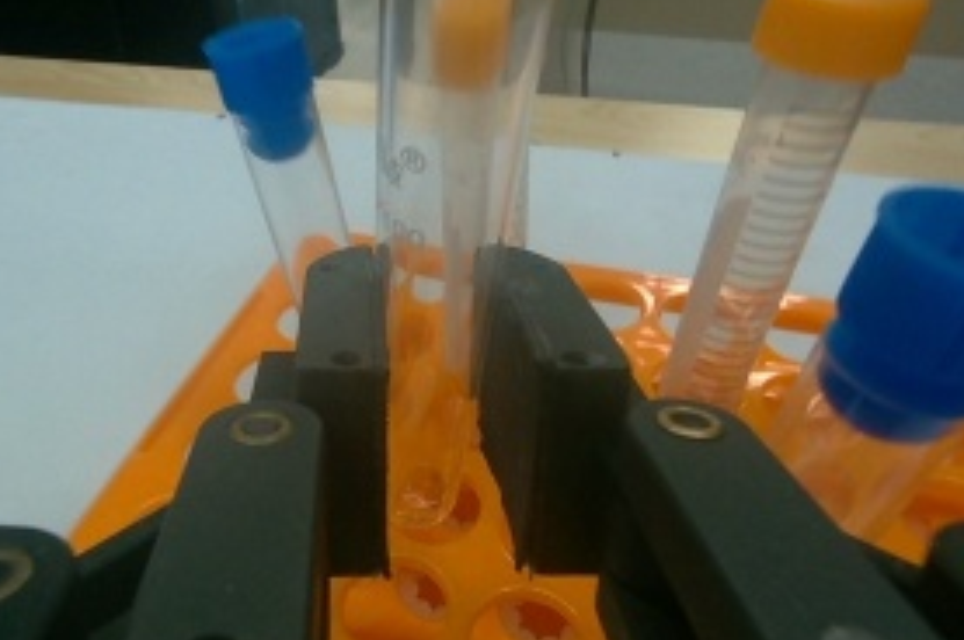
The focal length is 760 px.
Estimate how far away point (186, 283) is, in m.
0.286
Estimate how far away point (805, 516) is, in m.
0.062
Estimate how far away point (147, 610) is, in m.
0.052
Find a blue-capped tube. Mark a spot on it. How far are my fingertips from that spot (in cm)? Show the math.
Where the fingertips would meet: pixel (434, 377), depth: about 11.2 cm
Blue-capped tube: pixel (255, 50), depth: about 11.8 cm
Ahead = object depth - fingertip depth = 11.8 - 11.2 = 0.6 cm
Right of the fingertips: about -2.7 cm
Down from the fingertips: about -5.1 cm
Distance = sqrt(ahead^2 + right^2 + down^2) = sqrt(0.6^2 + (-2.7)^2 + (-5.1)^2) = 5.8 cm
